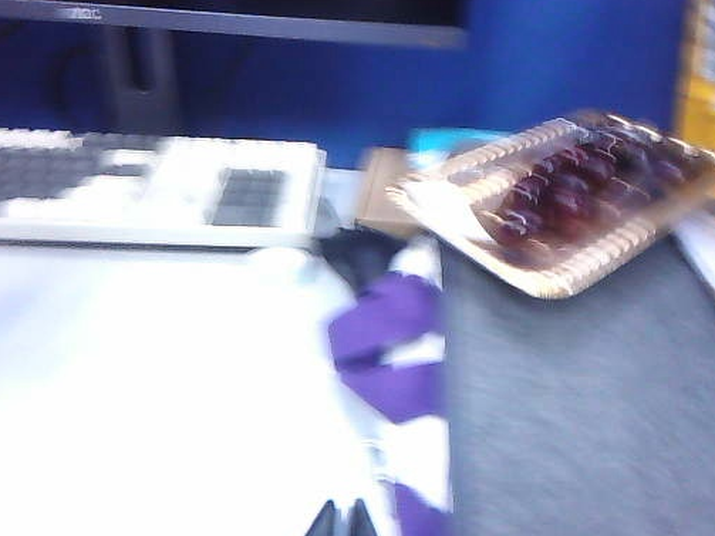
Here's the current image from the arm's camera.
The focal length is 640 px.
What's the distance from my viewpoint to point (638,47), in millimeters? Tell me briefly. The range from the camera to point (638,47) is 612 mm.
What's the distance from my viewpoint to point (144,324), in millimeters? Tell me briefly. The range from the camera to point (144,324) is 472 mm.
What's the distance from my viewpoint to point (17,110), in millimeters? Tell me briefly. The range from the camera to point (17,110) is 726 mm.
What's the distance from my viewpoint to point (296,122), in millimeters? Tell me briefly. The range from the camera to point (296,122) is 695 mm.
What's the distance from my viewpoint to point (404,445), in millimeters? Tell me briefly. The range from the camera to point (404,445) is 352 mm.
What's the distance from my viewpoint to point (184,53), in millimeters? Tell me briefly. The range from the camera to point (184,53) is 662 mm.
